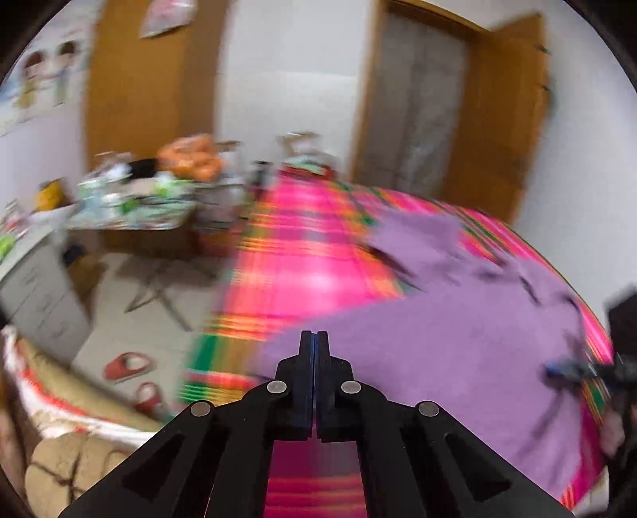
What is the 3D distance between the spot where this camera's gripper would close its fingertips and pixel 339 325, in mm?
61

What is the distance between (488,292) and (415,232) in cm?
14.0

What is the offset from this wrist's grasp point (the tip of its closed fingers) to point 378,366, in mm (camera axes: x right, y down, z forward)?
(45, 31, 33)

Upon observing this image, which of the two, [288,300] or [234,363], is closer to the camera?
[234,363]

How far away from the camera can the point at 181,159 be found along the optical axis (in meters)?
0.825

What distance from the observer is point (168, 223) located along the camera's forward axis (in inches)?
23.79

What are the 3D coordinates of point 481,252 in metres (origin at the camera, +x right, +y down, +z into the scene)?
(0.317, -0.042, 0.397)

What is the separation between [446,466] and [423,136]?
2.119m

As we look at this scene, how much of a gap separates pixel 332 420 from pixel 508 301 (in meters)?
0.278

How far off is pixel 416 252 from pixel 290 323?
187mm

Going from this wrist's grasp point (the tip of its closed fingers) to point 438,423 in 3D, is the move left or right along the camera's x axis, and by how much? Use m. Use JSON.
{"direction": "right", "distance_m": 0.038}

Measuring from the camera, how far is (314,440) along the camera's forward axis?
13.3cm

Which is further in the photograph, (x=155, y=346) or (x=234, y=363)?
(x=155, y=346)

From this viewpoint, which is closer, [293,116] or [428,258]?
[428,258]

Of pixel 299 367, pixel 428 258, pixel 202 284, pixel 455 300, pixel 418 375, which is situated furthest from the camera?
pixel 202 284

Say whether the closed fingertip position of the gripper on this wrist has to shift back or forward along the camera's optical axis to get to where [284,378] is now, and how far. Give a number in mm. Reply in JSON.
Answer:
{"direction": "back", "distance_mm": 43}

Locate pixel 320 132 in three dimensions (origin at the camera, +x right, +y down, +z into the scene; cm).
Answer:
(2.2, -93.2, 142.8)

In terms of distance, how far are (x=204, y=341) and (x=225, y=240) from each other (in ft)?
4.343

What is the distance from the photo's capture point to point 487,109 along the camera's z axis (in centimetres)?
100.2

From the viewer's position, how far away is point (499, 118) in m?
0.906

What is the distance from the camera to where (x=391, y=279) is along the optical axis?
28.6cm

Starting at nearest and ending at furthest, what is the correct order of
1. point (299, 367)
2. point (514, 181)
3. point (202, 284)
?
1. point (299, 367)
2. point (514, 181)
3. point (202, 284)

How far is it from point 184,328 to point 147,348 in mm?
207

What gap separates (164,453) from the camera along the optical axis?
45mm

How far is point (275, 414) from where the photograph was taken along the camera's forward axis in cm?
7.0

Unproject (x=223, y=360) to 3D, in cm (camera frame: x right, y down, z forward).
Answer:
(-7.2, 6.7, 17.3)

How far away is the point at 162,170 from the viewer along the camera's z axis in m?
0.834
